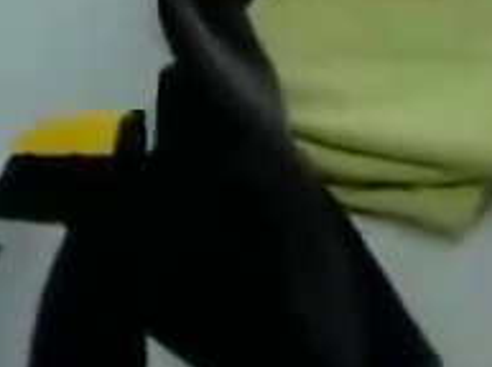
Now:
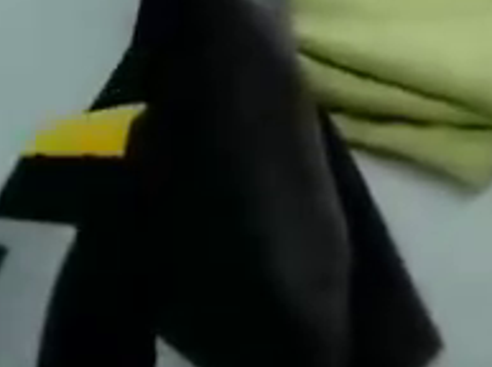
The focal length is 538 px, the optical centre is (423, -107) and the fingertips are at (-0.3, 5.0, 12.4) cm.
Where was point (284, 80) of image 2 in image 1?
[285, 163]
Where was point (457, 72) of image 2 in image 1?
[436, 138]
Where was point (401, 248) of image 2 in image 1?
[396, 285]
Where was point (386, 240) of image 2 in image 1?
[382, 277]
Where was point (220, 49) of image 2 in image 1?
[229, 143]
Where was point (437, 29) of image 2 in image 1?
[416, 101]
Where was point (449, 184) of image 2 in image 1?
[435, 235]
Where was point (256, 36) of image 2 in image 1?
[256, 126]
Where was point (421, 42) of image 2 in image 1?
[402, 114]
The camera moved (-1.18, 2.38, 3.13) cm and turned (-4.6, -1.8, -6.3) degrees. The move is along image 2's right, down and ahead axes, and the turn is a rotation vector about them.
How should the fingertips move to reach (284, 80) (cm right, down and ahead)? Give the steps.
In image 1: (285, 163)
Lens distortion: too large to triangulate
Depth ≈ 16.9 cm
Right of the camera ≈ -4.7 cm
Down from the camera ≈ 6.3 cm
Offset = (right, down, depth) − fingertips = (-4.7, 6.3, 16.9) − (-0.3, 5.0, 12.4) = (-4.4, 1.3, 4.5) cm
Is that point where the fingertips would close? no
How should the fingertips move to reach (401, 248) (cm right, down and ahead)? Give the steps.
In image 1: (396, 285)
Lens distortion: too large to triangulate
Depth ≈ 15.3 cm
Right of the camera ≈ -0.7 cm
Down from the camera ≈ 12.0 cm
Offset = (right, down, depth) − fingertips = (-0.7, 12.0, 15.3) − (-0.3, 5.0, 12.4) = (-0.4, 7.0, 2.9) cm
Is that point where the fingertips would close? no
